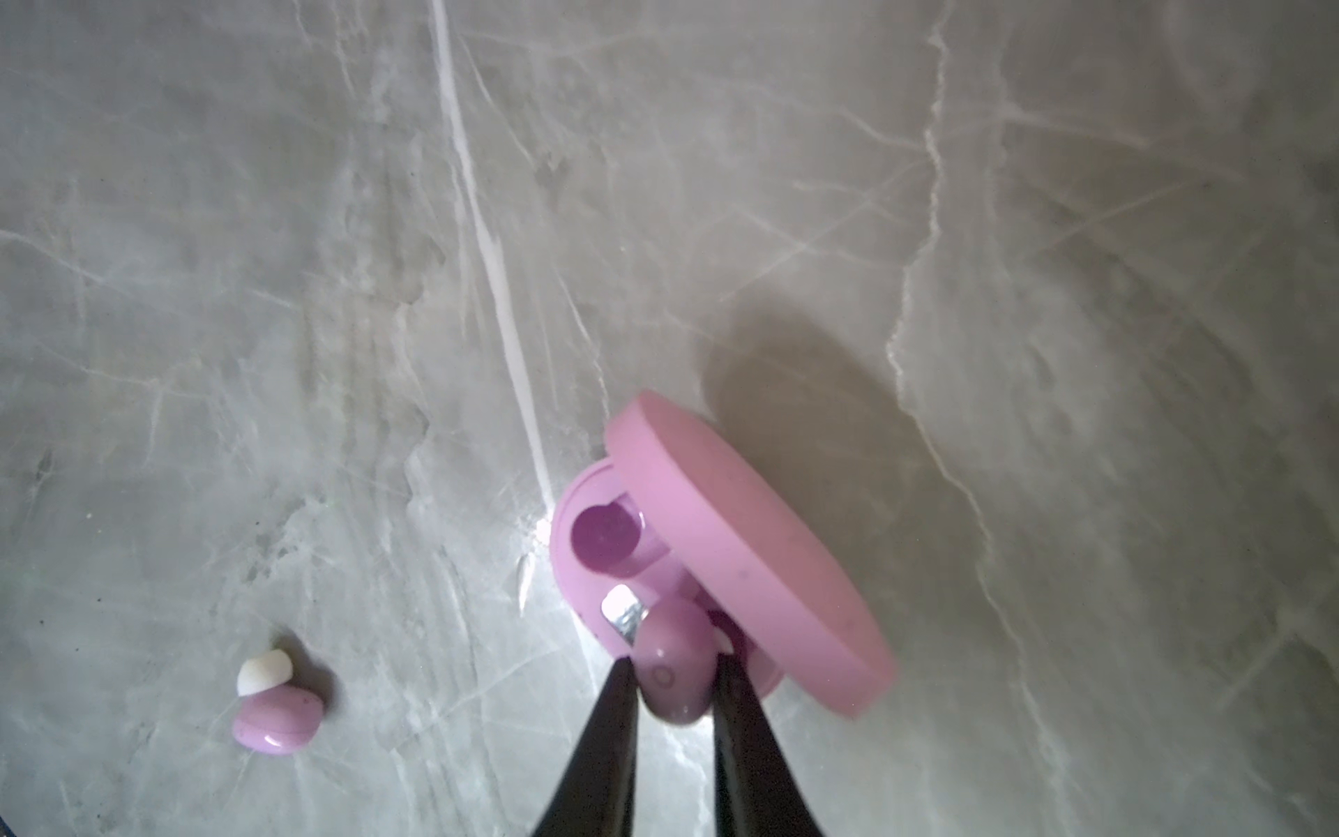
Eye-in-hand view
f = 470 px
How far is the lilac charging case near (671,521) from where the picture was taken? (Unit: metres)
That's 0.064m.
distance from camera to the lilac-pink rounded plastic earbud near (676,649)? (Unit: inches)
It's roughly 3.3in from the lens.
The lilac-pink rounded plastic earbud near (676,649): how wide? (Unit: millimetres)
Probably around 15mm.
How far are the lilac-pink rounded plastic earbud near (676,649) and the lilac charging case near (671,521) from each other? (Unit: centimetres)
roughly 3.3cm
